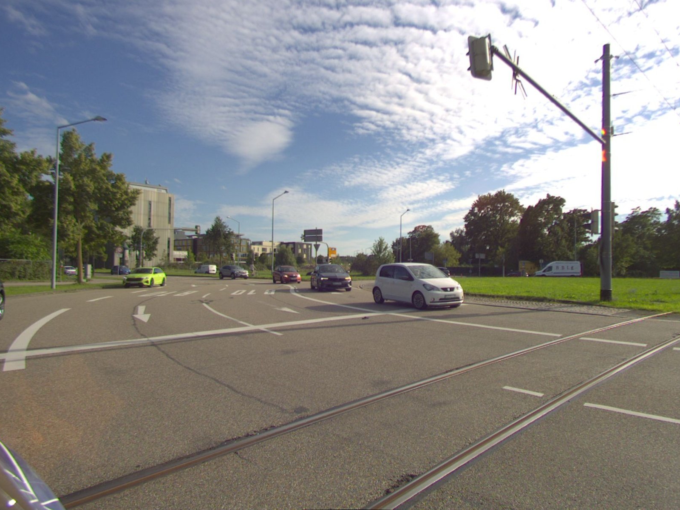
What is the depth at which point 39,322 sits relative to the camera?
1109 centimetres

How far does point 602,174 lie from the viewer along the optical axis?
46.5 feet

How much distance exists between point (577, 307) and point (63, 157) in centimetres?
3212

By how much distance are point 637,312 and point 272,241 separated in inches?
1747

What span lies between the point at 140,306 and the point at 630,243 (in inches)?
2718

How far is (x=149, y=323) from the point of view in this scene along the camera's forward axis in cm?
1088

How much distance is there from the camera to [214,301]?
57.7ft

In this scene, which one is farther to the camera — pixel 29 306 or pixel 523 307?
pixel 29 306

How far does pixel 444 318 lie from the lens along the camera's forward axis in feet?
36.8

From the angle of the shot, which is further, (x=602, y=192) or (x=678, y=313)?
(x=602, y=192)

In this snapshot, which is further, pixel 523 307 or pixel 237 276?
pixel 237 276

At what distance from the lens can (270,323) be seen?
34.9 ft

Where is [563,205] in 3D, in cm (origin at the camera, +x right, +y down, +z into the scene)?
(4187, -894, 7836)

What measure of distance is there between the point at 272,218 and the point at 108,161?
78.9 ft

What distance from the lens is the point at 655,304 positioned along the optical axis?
42.9 feet

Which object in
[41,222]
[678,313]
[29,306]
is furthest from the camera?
[41,222]

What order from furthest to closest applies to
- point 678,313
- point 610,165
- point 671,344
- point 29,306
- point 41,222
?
1. point 41,222
2. point 29,306
3. point 610,165
4. point 678,313
5. point 671,344

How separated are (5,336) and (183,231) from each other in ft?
130

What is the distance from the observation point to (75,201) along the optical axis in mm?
30321

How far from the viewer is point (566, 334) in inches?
334

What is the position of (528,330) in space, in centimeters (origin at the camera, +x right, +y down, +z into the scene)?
(417, 161, 929)

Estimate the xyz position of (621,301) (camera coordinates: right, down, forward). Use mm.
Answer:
(9253, 1485, 13699)

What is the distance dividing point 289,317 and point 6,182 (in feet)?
59.8
